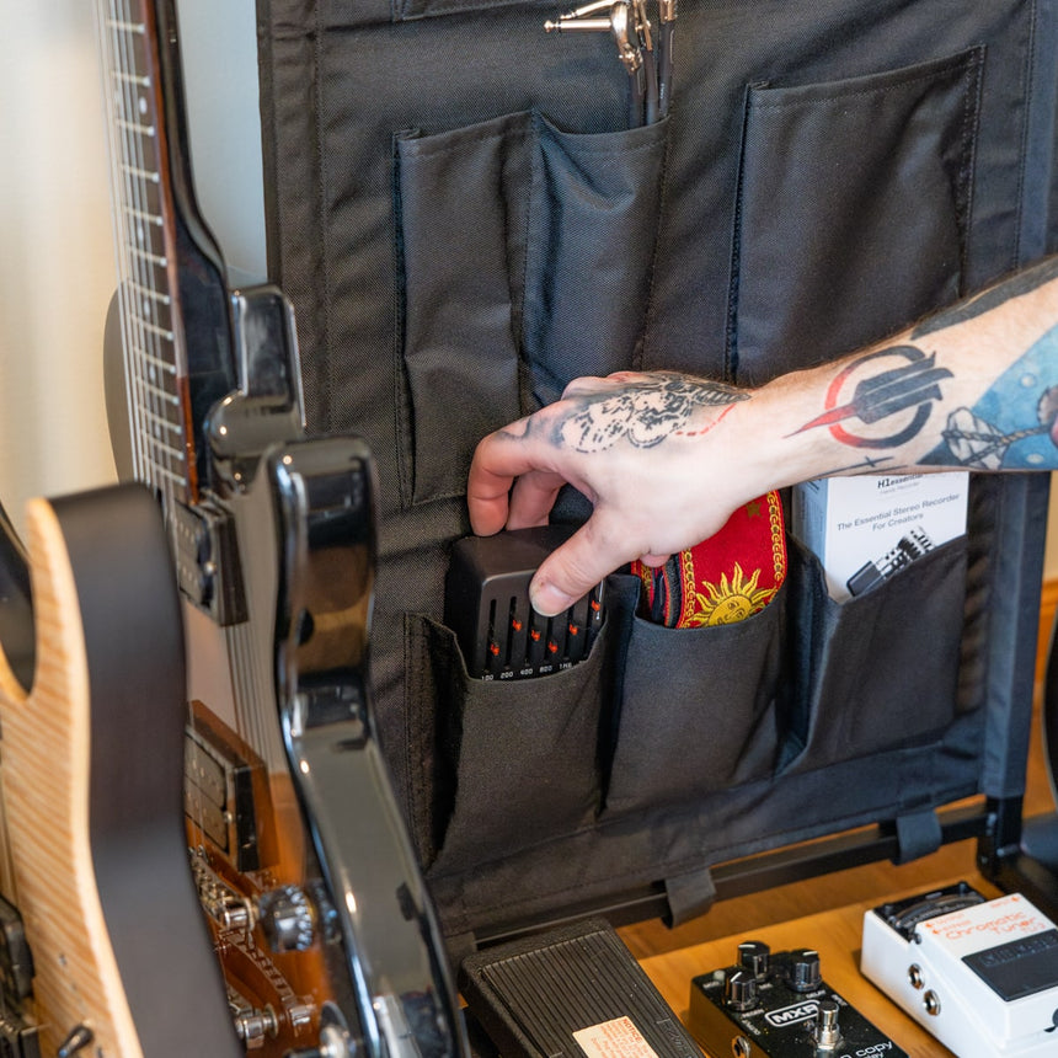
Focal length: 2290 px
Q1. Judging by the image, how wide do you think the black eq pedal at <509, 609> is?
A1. Edge to edge, the black eq pedal at <509, 609> spans 0.081 m.

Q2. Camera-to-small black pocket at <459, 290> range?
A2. The range from the camera to the small black pocket at <459, 290> is 1.111 m.

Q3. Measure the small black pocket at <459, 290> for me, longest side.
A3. The actual length of the small black pocket at <459, 290> is close to 0.179 m.

